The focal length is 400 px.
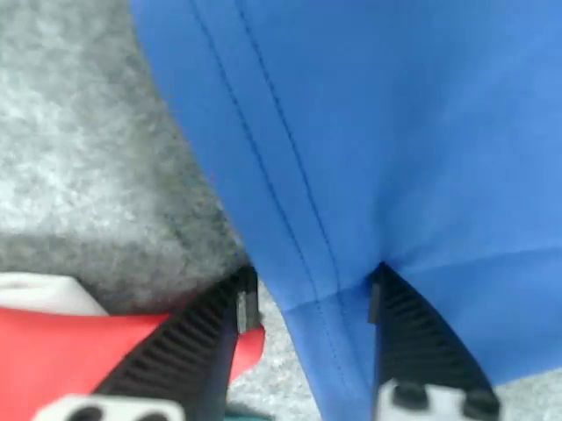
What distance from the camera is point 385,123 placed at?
0.305 feet

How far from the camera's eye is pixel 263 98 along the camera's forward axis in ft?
0.280

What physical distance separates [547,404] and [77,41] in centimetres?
23.5

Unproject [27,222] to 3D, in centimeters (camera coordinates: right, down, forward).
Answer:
(-6.4, 0.3, 10.1)

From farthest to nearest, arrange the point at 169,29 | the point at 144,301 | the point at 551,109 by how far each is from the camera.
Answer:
the point at 144,301
the point at 551,109
the point at 169,29

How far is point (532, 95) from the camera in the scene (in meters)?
0.094

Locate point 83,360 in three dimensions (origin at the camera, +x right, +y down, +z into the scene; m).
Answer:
(-0.047, 0.036, 0.096)

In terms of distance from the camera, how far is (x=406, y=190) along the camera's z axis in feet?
0.340

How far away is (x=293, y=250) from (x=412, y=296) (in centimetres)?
3.3

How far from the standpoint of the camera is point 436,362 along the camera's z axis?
0.084 metres

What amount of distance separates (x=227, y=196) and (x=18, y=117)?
0.048m

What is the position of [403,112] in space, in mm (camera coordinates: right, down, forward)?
(29, -23, 93)

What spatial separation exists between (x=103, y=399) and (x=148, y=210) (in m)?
0.045

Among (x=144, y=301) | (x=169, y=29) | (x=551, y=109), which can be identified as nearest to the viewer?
(x=169, y=29)

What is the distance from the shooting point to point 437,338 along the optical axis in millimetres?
90

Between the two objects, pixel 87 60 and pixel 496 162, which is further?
pixel 496 162

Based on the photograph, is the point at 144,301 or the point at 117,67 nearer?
the point at 117,67

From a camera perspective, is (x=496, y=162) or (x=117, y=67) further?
(x=496, y=162)

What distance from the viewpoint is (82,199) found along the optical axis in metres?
0.099

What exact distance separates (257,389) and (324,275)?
0.234 feet

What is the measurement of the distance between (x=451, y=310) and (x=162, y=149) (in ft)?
0.321

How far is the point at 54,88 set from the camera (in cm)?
8.4

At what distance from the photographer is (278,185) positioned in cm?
9.5
